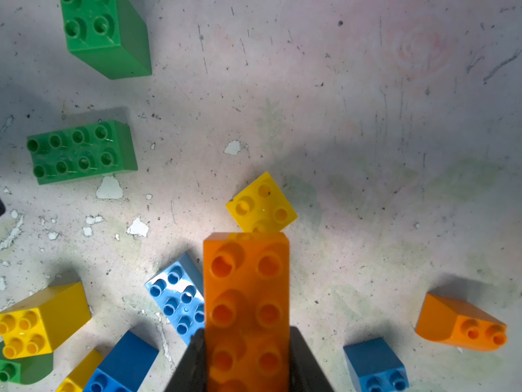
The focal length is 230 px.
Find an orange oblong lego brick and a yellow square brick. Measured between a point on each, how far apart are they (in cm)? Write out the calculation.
Orange oblong lego brick: pixel (246, 260), depth ≈ 7.8 cm
Yellow square brick: pixel (260, 208), depth ≈ 13.2 cm
Gap in the image plane ≈ 1.9 cm
Depth gap = 13.2 - 7.8 = 5.4 cm
Total distance = √(gap in the image plane² + depth gap²) = √(1.9² + 5.4²) = 5.7 cm
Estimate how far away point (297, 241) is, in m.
0.17
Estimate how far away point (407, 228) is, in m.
0.17
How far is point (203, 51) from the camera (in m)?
0.16
